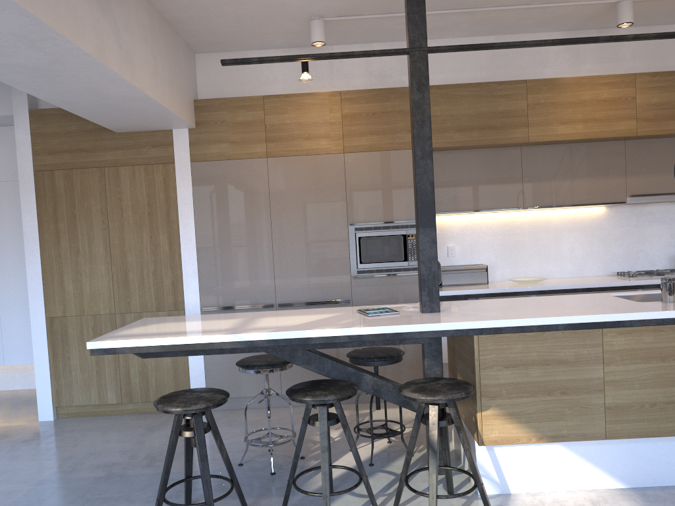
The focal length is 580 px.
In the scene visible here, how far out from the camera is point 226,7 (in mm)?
3779

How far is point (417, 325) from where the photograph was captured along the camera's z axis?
2838 millimetres

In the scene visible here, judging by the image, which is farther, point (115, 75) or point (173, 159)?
point (173, 159)

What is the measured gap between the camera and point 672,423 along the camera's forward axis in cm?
285

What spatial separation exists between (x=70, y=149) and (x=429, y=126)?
2965 millimetres

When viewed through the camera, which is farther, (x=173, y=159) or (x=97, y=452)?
(x=173, y=159)

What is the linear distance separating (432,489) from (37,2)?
101 inches

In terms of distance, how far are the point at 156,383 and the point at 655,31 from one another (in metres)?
4.85

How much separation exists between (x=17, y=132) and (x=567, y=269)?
4.71 metres

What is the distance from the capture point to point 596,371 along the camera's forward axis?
9.34ft

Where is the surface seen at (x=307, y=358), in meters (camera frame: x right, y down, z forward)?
(-0.17, 0.53, 3.22)

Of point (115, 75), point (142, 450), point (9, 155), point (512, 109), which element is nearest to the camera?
point (115, 75)

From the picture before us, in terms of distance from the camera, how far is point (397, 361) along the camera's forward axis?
136 inches

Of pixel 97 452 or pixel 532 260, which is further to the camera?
pixel 532 260

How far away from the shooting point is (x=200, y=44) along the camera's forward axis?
4.46 m

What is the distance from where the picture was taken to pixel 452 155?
15.6ft

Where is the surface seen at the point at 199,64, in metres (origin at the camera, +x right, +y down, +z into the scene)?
(-1.11, -1.59, 4.68)

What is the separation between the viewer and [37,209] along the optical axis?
4.61 meters

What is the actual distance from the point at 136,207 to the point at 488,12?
300 cm

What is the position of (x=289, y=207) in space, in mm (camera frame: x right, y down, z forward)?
(-379, -424, 4578)

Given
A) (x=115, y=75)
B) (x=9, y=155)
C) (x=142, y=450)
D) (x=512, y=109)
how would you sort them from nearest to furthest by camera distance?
(x=115, y=75)
(x=142, y=450)
(x=512, y=109)
(x=9, y=155)

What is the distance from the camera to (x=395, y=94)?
4.53 m

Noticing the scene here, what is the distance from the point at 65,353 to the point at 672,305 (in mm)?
4253
